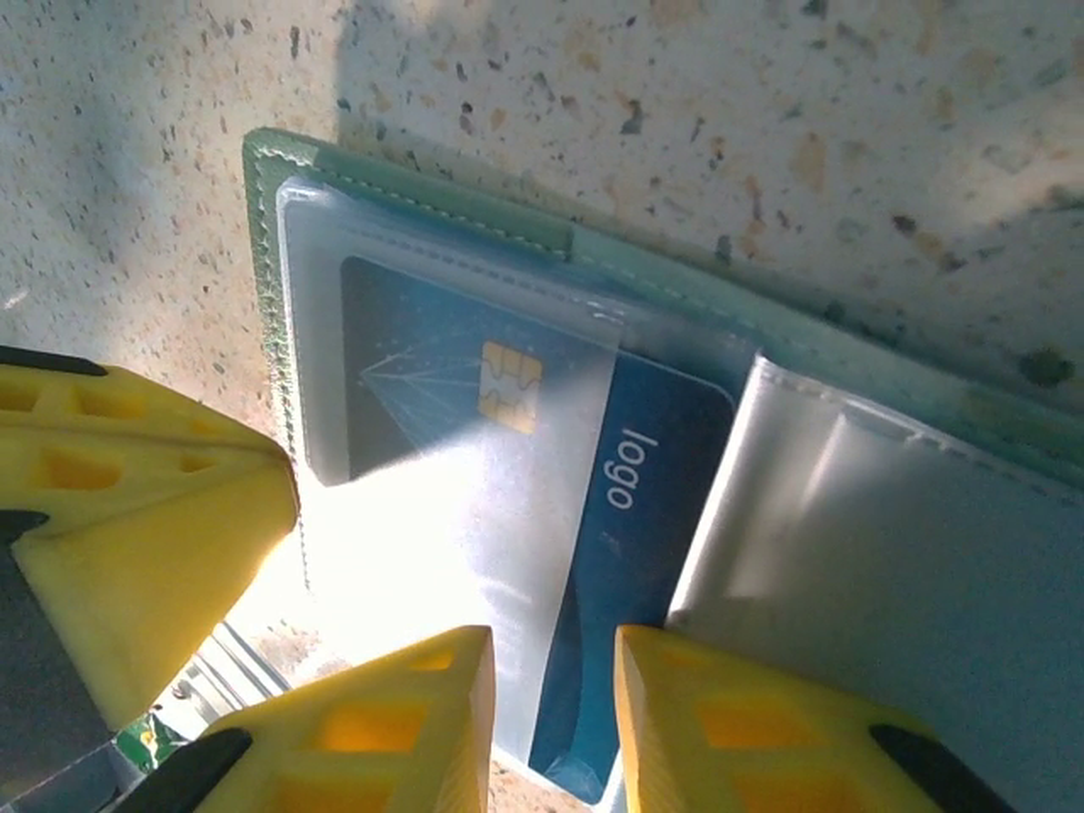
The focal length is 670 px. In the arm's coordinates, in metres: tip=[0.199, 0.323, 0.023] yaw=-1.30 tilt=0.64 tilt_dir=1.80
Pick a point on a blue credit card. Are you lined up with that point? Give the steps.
Blue credit card: pixel (508, 508)
Spot straight below the gripper: (573, 639)
Error right in the image ≈ -0.010 m
Error up in the image ≈ 0.018 m
Image right, in the arm's axes = (cos(yaw), sin(yaw)) = (cos(-1.30), sin(-1.30)) = (0.267, -0.964)
Image up, in the arm's axes = (-sin(yaw), cos(yaw)) = (0.964, 0.267)
Move = error right × image right + error up × image up = -0.010 × (0.267, -0.964) + 0.018 × (0.964, 0.267) = (0.015, 0.014) m
Target = tip + move = (0.199, 0.323) + (0.015, 0.014) = (0.214, 0.337) m
Distance to move = √(0.015² + 0.014²) = 0.021 m
Lined up (within 0.02 m)? 0.021 ≥ 0.02, so no
